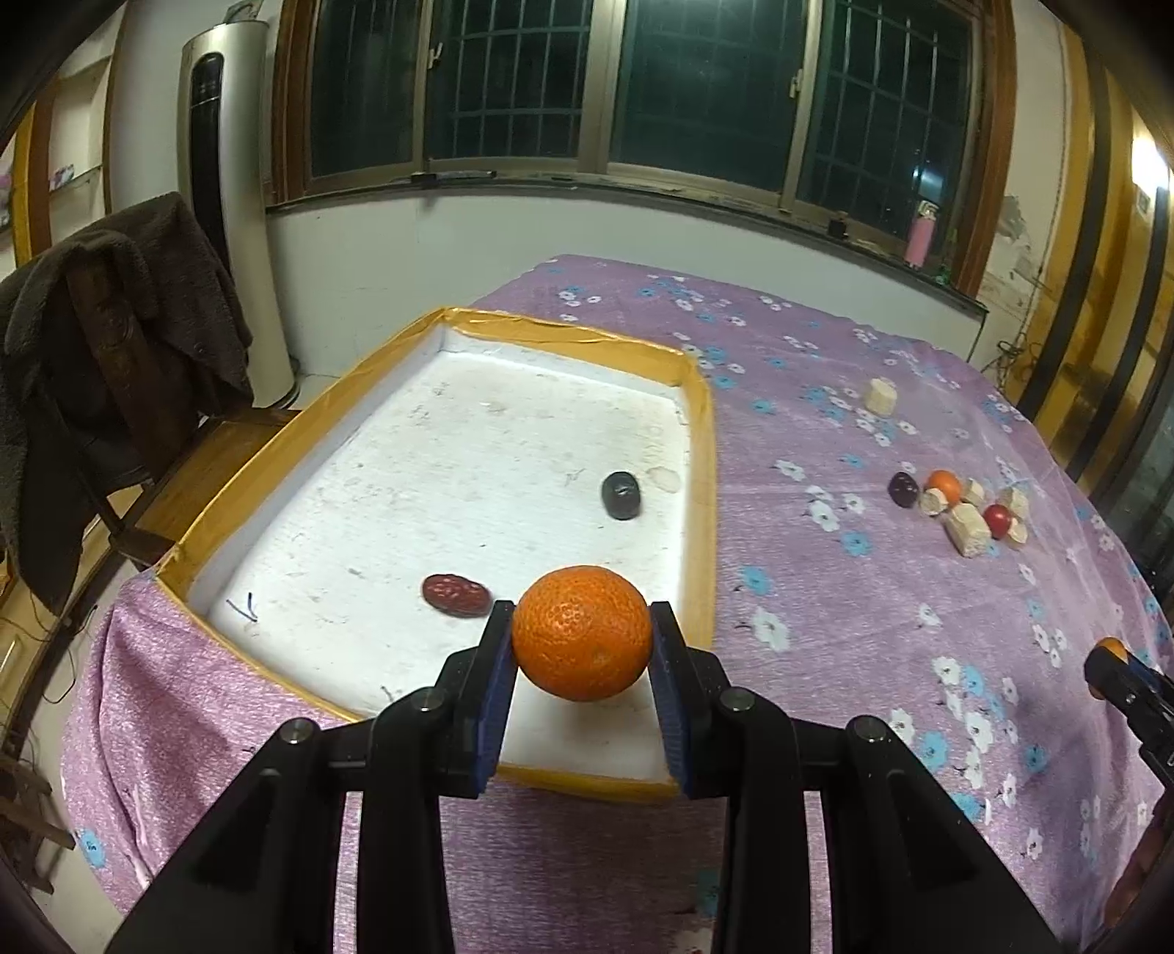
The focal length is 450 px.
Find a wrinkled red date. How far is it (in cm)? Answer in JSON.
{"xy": [454, 594], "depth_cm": 18.0}
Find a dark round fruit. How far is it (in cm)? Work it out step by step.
Location: (621, 492)
Opposite edges: (620, 471), (620, 519)
Span in pixels = 519 - 471 = 48 px
Physical span ≈ 2.6 cm
Depth = focal length × physical span / span in pixels = 450 × 2.6 / 48 = 24.4 cm
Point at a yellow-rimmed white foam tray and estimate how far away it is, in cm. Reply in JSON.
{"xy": [467, 452], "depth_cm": 27.2}
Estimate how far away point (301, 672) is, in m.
0.153
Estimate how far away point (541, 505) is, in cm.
24.8
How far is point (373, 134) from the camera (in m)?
1.161
